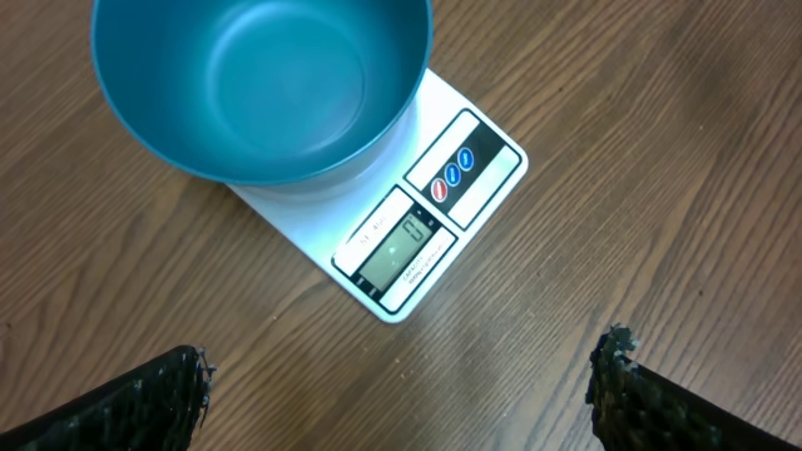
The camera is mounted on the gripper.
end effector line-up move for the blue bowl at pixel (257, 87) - 4 inches left / 2 inches up
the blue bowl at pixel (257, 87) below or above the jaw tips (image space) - Above
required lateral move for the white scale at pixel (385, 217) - Left
